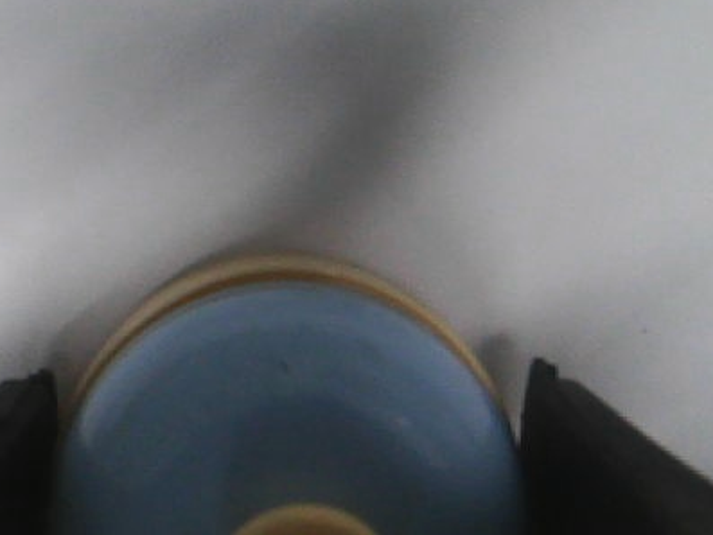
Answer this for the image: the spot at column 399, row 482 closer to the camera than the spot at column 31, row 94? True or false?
True.
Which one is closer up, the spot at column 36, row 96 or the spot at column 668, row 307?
spot at column 36, row 96
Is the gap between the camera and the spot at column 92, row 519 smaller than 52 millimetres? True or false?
False.
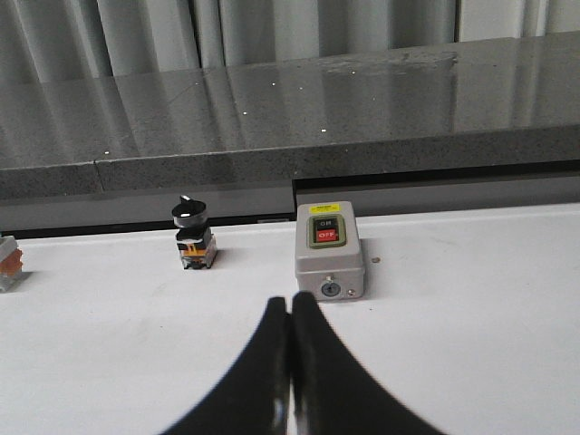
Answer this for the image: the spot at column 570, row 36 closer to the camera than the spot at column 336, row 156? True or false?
False.
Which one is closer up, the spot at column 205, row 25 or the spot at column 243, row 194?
spot at column 243, row 194
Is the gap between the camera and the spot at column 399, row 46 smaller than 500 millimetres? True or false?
False.
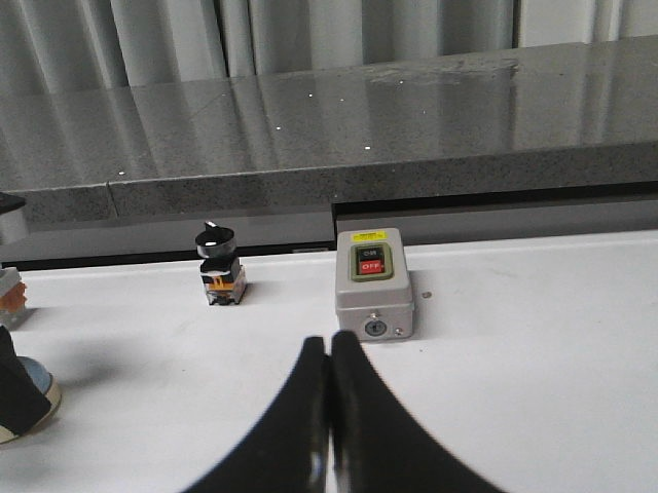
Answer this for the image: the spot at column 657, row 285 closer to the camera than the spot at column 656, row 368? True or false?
False.
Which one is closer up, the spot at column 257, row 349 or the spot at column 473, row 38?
spot at column 257, row 349
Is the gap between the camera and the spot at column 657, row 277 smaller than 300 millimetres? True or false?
False.
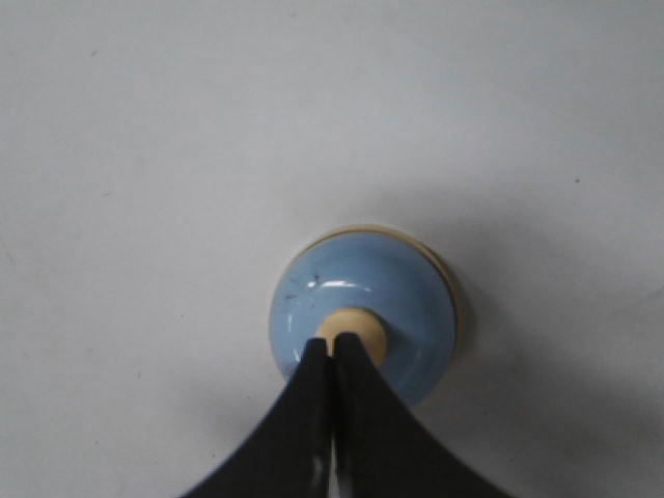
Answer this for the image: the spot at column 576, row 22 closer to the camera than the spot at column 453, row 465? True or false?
False.
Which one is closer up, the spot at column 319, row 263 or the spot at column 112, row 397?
spot at column 319, row 263
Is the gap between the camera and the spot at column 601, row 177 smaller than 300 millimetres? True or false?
True.
